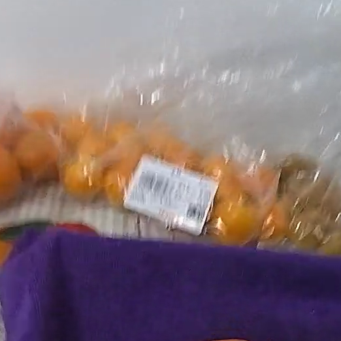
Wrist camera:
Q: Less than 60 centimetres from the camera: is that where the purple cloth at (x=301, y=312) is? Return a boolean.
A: True
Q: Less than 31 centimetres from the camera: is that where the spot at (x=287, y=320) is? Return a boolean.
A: True
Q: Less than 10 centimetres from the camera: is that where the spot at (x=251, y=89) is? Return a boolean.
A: False
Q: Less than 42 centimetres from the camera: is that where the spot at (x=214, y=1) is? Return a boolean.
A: True
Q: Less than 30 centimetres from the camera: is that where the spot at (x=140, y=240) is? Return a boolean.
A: True
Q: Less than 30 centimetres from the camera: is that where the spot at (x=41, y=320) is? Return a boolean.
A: True
